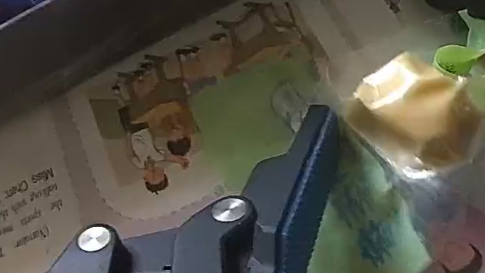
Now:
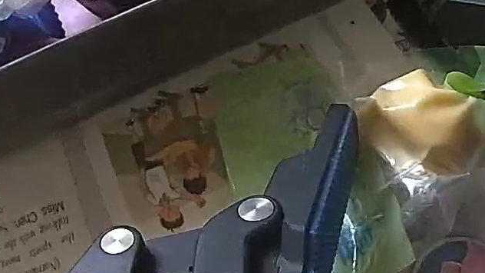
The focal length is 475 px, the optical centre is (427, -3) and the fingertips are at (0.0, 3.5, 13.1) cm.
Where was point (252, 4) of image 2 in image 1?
out of view
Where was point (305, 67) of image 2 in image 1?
[290, 29]
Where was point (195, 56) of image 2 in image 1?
[180, 17]
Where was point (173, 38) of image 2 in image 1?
out of view
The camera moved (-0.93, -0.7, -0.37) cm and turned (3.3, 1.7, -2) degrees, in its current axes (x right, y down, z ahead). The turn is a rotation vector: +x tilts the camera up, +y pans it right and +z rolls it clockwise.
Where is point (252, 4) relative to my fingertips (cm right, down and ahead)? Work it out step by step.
Match in image 1: out of view, so can't triangulate
Estimated depth ≈ 13.4 cm
Right of the camera ≈ -5.2 cm
Down from the camera ≈ 0.2 cm
From the fingertips = (right, down, depth) - fingertips = (-5.2, 0.2, 13.4) - (0.0, 3.5, 13.1) = (-5.2, -3.3, 0.3) cm
Between the fingers? no
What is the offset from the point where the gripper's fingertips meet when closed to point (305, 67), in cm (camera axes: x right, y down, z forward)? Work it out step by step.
Match in image 1: (290, 29)
Lens distortion: small
Without the rotation = (290, 29) rotated by (-3.3, -1.7, 2) degrees = (272, 52)
Disparity in x = 272 - 305 = -33 px
Pixels from centre = 272 - 427 = -155 px
Depth = (focal length × move right - pixels from centre × move ahead) / disparity = (475 × (-0.93) - (-155) × (-0.37)) / (-33) = (-441.75 - 57.35) / (-33) = -499.1 / (-33) = 15.1 cm
Right of the camera = (x - centre x) × depth / focal length = (305 - 427) × 15.1 / 475 = -3.9 cm
Down from the camera = (y - centre y) × depth / focal length = (67 - (-3)) × 15.1 / 475 = 2.2 cm
From the fingertips = (right, down, depth) - fingertips = (-3.9, 2.2, 15.1) - (0.0, 3.5, 13.1) = (-3.9, -1.3, 2.0) cm
Between the fingers? no
